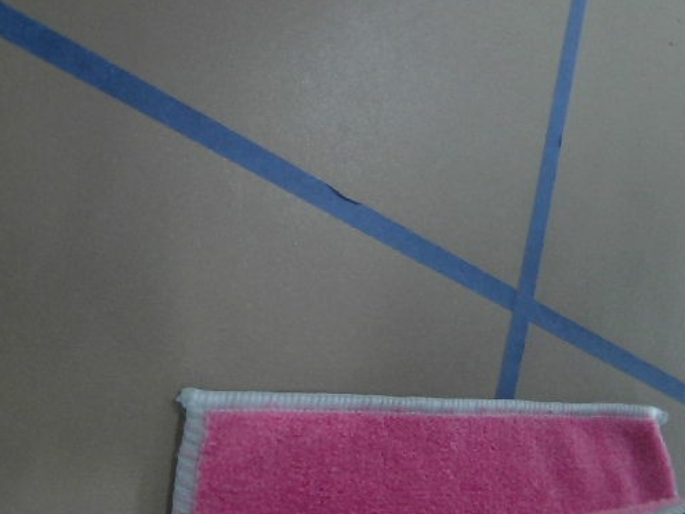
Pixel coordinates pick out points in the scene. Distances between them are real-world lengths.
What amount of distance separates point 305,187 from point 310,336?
53mm

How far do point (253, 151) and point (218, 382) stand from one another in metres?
0.078

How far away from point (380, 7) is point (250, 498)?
0.621ft

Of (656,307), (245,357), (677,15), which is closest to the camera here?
(245,357)

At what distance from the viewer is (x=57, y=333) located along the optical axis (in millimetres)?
178

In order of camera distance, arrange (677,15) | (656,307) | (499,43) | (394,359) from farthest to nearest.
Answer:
(677,15), (656,307), (499,43), (394,359)

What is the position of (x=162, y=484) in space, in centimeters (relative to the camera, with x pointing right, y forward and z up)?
(-5.4, 18.9, -6.8)

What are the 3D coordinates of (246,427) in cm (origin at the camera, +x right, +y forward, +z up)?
(-3.1, 20.2, -5.4)

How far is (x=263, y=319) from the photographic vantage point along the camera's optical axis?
0.697ft

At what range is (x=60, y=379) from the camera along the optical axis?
6.98 inches

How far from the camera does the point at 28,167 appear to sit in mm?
180

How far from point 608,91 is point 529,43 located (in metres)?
0.056

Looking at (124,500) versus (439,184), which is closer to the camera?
(124,500)

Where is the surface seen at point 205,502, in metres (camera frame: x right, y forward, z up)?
(-0.042, 0.192, -0.074)

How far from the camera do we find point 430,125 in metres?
0.263

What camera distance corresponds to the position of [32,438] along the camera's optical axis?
172 mm

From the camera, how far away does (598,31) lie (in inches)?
13.03

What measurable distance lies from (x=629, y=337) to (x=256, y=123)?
20.7 cm

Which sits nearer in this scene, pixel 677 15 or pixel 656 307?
pixel 656 307

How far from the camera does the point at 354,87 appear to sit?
0.245 meters

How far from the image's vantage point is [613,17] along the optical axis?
0.339 m

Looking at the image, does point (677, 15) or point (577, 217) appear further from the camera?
point (677, 15)

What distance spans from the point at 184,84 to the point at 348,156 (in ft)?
0.214
